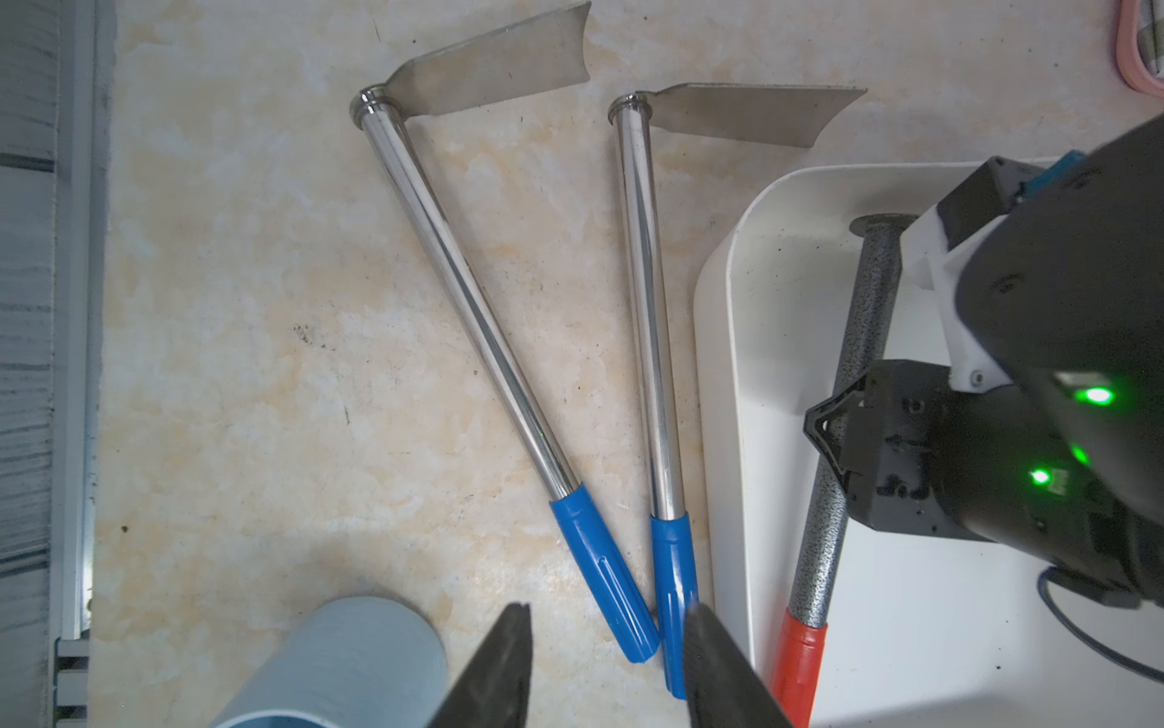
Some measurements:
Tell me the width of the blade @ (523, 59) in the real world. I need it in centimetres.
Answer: 4.0
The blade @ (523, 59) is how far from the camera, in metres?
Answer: 0.229
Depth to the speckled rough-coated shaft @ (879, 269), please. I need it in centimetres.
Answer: 21.1
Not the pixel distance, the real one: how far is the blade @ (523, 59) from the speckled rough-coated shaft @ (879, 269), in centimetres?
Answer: 22.0
